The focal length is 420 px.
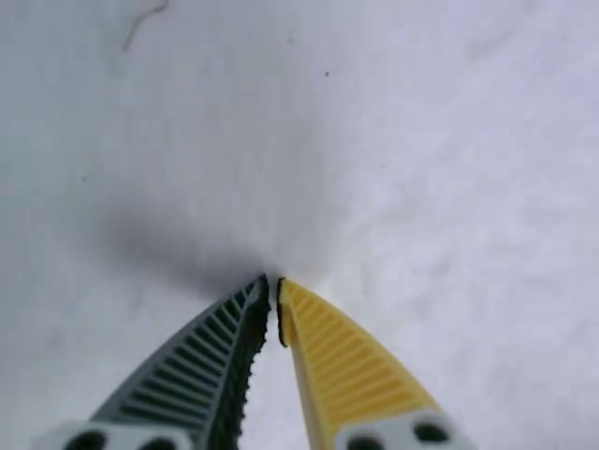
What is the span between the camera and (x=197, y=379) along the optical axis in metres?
0.09

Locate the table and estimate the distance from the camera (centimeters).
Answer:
(421, 141), 12.5 centimeters

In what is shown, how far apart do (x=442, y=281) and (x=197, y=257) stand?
0.256 ft

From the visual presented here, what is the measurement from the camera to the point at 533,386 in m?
0.14

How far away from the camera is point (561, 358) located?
142 mm

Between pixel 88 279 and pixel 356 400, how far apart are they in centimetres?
8.8

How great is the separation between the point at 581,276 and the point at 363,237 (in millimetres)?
72

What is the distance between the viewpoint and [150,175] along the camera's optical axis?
4.86 inches

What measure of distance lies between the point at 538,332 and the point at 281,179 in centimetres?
9.8

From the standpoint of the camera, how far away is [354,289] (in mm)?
135

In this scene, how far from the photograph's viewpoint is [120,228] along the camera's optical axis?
0.412ft

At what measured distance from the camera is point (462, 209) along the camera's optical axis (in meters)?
0.13

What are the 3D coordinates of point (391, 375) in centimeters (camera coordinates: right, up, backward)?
(2.0, -3.3, -9.2)

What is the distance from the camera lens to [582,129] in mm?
132

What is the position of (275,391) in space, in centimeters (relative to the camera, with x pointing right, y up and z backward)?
(-0.8, -5.5, -13.9)
